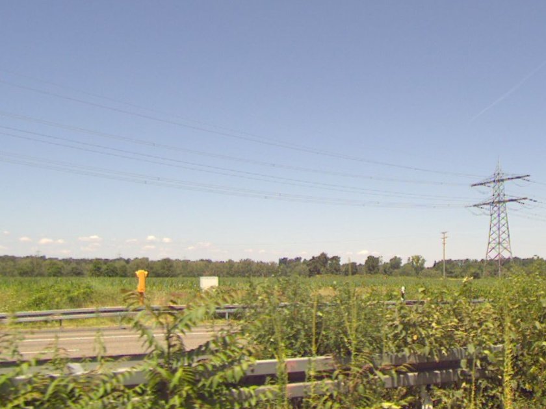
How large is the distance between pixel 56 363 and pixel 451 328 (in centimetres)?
329

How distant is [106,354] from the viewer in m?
4.79

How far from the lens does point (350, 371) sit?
461 centimetres

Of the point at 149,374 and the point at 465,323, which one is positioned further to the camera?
the point at 465,323

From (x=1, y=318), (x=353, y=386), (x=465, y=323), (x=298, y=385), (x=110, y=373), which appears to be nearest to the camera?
(x=1, y=318)

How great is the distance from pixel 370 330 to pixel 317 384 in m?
0.95

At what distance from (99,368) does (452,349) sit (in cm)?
309

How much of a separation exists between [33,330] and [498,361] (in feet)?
12.9

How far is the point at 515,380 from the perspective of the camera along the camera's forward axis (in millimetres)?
5664

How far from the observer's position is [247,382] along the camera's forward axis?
15.6 ft

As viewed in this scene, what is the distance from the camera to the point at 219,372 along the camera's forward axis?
4.33m

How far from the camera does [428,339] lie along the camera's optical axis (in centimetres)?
526

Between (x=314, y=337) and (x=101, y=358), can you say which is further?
(x=314, y=337)

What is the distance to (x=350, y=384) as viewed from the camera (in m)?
4.29

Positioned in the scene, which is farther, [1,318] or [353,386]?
[353,386]

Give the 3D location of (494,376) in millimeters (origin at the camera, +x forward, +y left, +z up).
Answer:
(5787, -2085, -1548)

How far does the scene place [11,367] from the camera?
15.1 ft

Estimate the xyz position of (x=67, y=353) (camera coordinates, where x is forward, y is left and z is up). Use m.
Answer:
(4.87, 1.54, -1.09)

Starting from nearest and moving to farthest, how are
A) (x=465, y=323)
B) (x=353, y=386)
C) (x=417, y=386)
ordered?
(x=353, y=386)
(x=417, y=386)
(x=465, y=323)

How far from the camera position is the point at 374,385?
434 cm

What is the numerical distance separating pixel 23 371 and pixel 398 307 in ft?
9.70

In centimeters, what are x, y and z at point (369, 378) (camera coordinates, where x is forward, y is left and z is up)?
(434, -68, -116)

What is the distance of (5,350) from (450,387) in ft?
11.9
